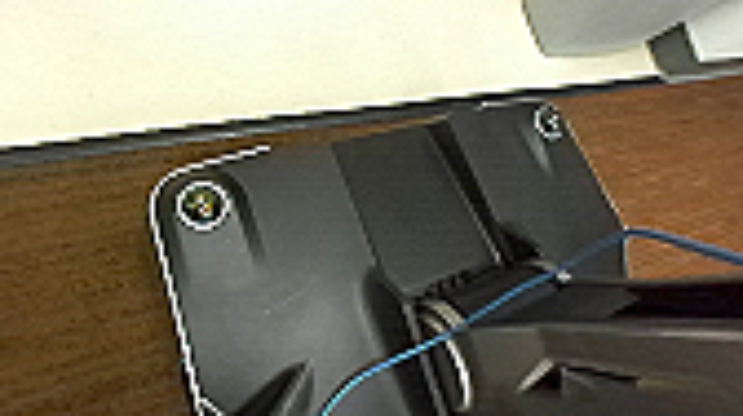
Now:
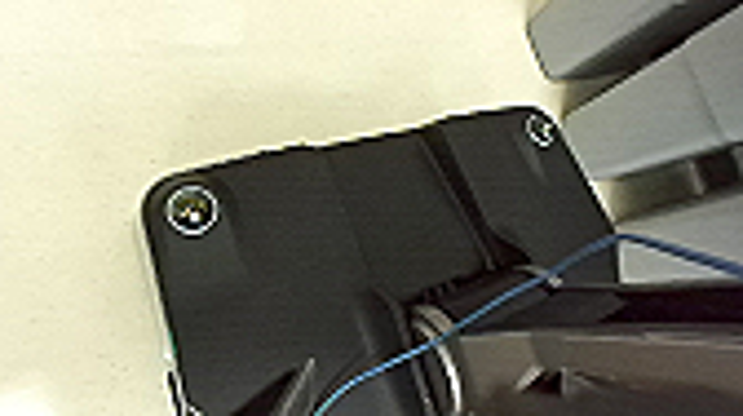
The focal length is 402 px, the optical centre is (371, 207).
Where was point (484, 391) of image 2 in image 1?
[492, 383]
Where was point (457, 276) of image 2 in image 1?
[466, 271]
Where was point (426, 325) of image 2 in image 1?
[436, 320]
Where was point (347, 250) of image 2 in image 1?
[355, 245]
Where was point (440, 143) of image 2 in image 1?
[448, 139]
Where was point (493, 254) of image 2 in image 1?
[501, 250]
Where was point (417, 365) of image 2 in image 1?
[426, 358]
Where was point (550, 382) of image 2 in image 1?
[559, 379]
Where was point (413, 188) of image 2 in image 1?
[421, 183]
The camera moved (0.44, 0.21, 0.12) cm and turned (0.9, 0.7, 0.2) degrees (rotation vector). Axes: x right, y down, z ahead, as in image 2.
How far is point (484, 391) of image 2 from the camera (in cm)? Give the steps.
In image 1: (492, 383)
Lens distortion: small
With the camera's turn undone = (492, 383) rotated by (-0.9, -0.7, -0.2) degrees = (488, 390)
Disparity in x = 488 - 484 = 4 px, too small to triangulate
Depth ≈ 35.5 cm
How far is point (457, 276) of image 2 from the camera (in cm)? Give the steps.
In image 1: (466, 271)
Lens distortion: small
With the camera's turn undone = (466, 271) rotated by (-0.9, -0.7, -0.2) degrees = (461, 277)
Disparity in x = 461 - 457 = 4 px, too small to triangulate
Depth ≈ 53.8 cm
